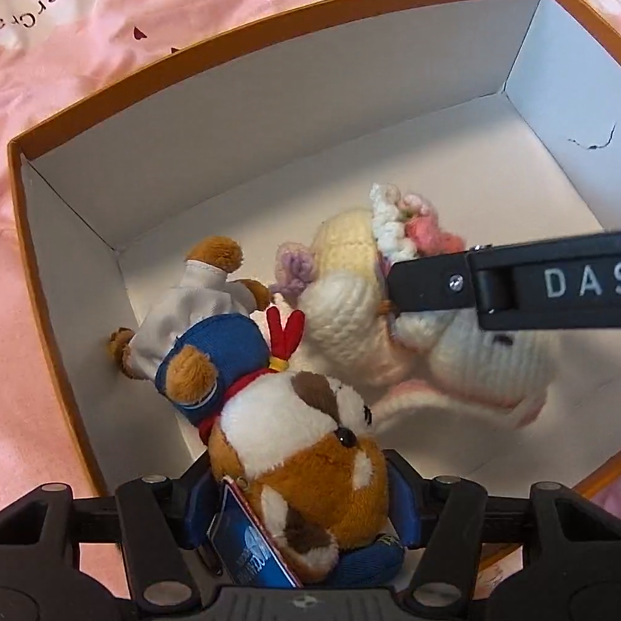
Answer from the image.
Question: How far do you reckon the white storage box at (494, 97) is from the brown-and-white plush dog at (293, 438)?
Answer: 292 mm

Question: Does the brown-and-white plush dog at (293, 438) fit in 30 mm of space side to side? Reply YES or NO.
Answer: NO

